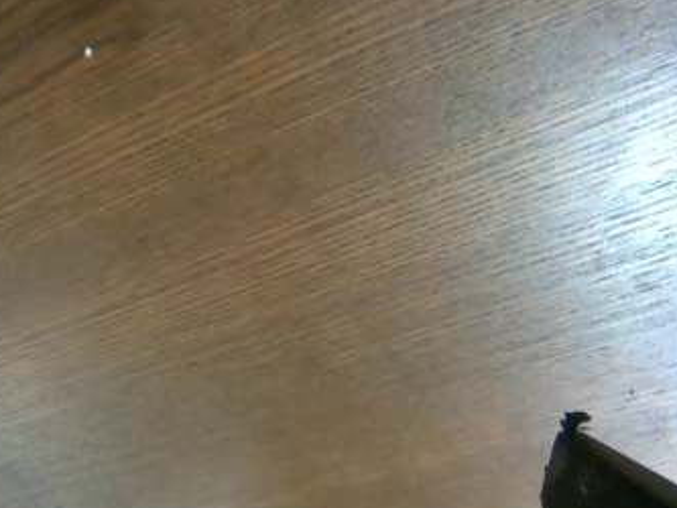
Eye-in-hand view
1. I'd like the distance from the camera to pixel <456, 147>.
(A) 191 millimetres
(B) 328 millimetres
(A) 191 millimetres
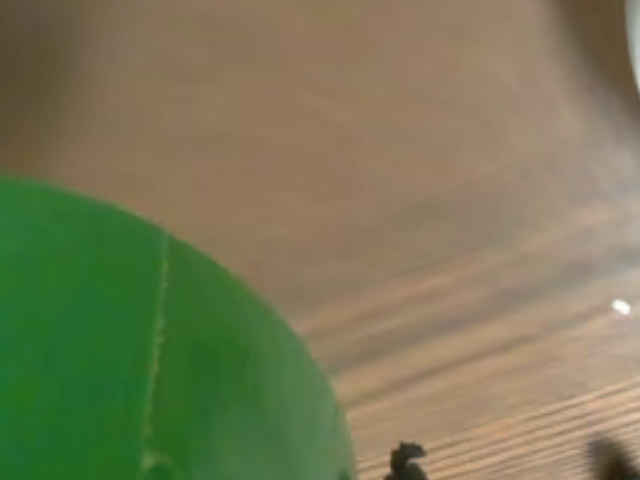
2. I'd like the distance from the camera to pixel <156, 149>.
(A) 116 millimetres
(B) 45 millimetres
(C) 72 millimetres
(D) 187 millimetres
(D) 187 millimetres
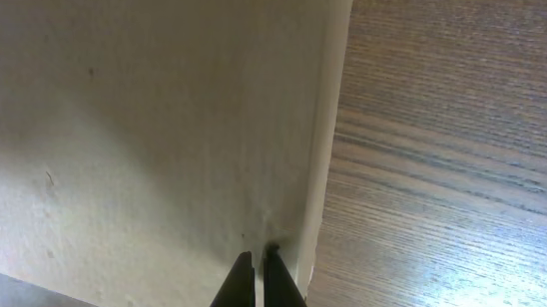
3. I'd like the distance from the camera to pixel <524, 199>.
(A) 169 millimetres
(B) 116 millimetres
(A) 169 millimetres
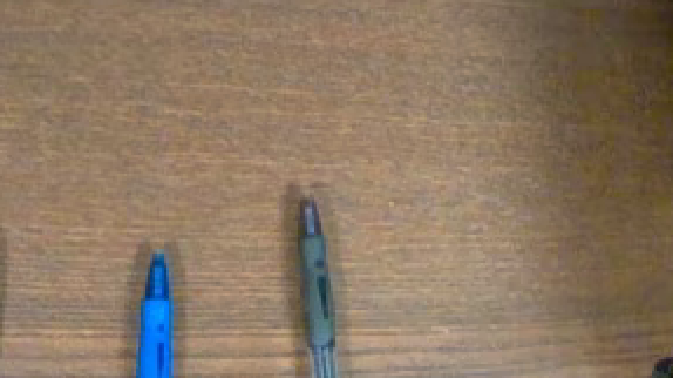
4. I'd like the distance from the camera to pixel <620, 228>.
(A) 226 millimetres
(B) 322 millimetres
(B) 322 millimetres
